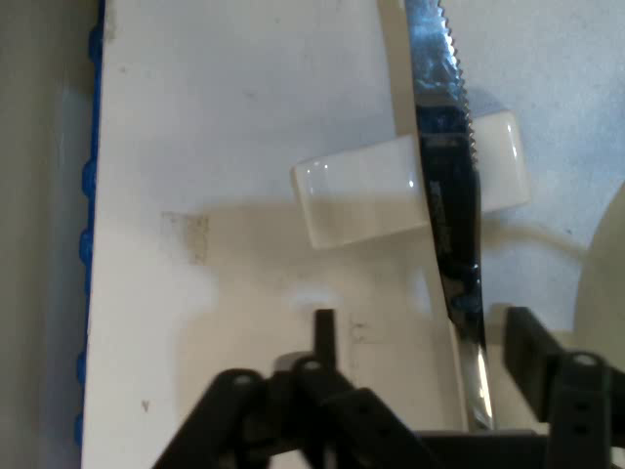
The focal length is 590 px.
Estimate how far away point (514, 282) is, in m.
0.208
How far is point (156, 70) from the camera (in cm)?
22.6
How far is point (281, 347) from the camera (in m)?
0.225
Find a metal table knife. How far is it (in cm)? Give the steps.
Location: (443, 122)
Opposite edges: (430, 216), (479, 210)
Size in pixels = sqrt((479 - 430)^2 + (216 - 210)^2) = 49 px
Real size ≈ 1.5 cm
Depth = focal length * real size / size in pixels = 590 * 1.5 / 49 = 18.1 cm
